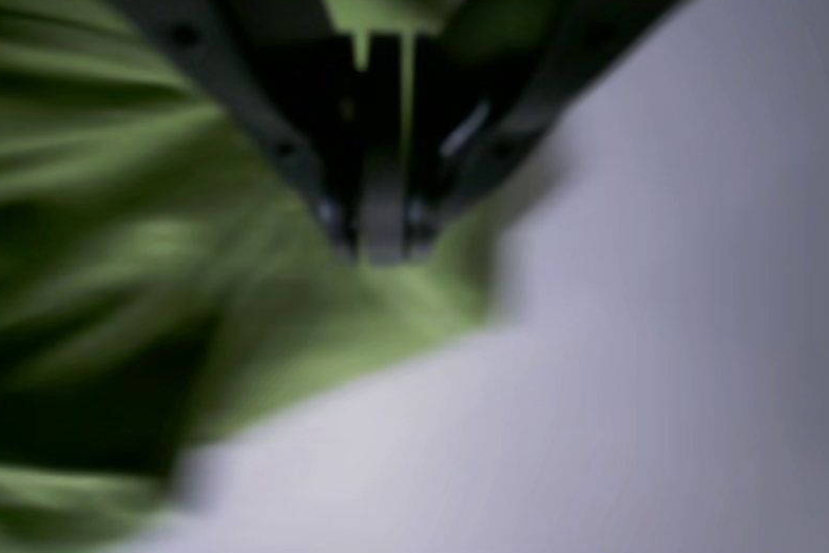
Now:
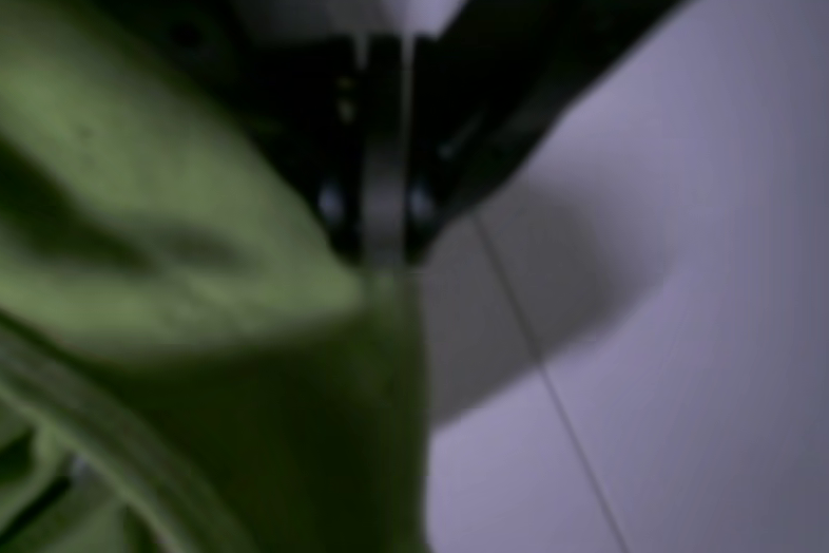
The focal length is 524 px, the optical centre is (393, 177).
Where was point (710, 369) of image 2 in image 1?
out of view
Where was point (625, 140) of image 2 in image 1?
[790, 75]
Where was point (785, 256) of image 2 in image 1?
out of view
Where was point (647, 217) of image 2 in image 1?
[807, 134]
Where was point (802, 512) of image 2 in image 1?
out of view
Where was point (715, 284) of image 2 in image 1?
out of view
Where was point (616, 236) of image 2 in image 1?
[779, 152]
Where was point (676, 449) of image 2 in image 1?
[820, 297]
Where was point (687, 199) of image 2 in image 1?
out of view
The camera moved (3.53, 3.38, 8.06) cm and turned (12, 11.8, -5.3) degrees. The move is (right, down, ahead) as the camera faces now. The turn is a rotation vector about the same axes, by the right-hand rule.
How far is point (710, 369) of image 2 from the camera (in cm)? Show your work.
Match in image 1: out of view, so can't triangulate
Depth by eye ~ 17.9 cm
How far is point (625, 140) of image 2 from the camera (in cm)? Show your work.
Match in image 1: (790, 75)
Lens distortion: too large to triangulate
Depth by eye ~ 17.2 cm
